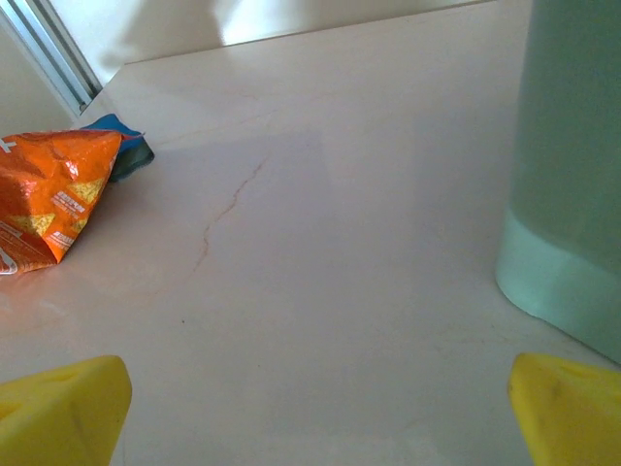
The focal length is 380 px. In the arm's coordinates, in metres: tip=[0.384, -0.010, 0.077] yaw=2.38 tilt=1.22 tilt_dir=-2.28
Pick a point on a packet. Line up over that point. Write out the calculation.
Packet: at (49, 199)
Spot straight below the gripper: (345, 447)
Error right in the image ≈ -0.146 m
Error up in the image ≈ 0.112 m
Image right, in the arm's axes = (cos(yaw), sin(yaw)) = (cos(2.38), sin(2.38)) = (-0.724, 0.690)
Image up, in the arm's axes = (-sin(yaw), cos(yaw)) = (-0.690, -0.724)
Move = error right * image right + error up * image up = -0.146 * (-0.724, 0.690) + 0.112 * (-0.690, -0.724) = (0.028, -0.182) m
New position = tip + move = (0.384, -0.010) + (0.028, -0.182) = (0.412, -0.192) m
Distance to move = sqrt(0.028^2 + (-0.182)^2) = 0.184 m
Lined up before moving (within 0.02 m)? 0.184 >= 0.02, so no
